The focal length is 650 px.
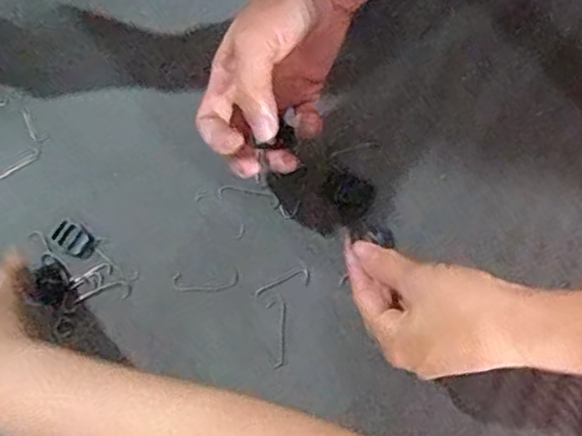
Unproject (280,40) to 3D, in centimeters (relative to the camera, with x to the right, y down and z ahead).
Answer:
(-0.6, -9.9, 36.2)

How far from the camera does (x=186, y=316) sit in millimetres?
449

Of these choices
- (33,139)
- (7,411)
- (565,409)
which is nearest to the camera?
(7,411)

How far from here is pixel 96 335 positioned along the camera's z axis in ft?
1.46

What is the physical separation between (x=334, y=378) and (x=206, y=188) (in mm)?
162

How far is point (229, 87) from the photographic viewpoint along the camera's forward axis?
0.39m

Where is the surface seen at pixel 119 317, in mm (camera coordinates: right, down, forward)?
(-117, 68, 449)

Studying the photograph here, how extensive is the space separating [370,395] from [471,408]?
0.223 feet

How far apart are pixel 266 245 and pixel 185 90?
0.448 ft

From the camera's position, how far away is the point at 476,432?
1.414 ft

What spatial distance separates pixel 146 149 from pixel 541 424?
1.102 ft

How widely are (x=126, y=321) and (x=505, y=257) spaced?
0.27 metres

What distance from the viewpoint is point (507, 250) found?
46.0 centimetres

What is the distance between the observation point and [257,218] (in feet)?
1.52

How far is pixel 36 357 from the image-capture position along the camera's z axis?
1.114 ft

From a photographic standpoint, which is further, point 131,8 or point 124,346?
point 131,8

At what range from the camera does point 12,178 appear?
0.48 meters

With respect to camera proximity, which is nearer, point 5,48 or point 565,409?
point 565,409

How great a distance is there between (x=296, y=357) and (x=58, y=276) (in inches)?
6.82

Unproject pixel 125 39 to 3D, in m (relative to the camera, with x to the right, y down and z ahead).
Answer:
(-0.126, -0.137, 0.502)

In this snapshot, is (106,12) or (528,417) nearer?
(528,417)

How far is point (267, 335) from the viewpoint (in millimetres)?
444

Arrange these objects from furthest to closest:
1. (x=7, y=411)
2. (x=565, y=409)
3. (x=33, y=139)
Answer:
(x=33, y=139), (x=565, y=409), (x=7, y=411)
